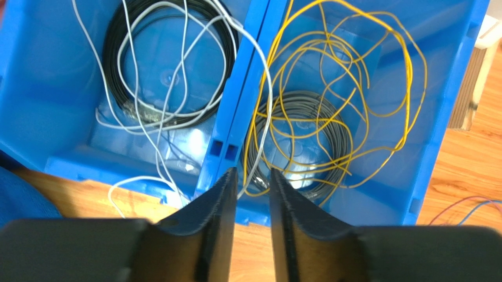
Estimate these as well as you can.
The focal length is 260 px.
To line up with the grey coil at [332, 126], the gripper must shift right.
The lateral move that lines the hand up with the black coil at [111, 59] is 5.6 in to the left.
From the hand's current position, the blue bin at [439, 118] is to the right.
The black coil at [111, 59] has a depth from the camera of 9.9 in.
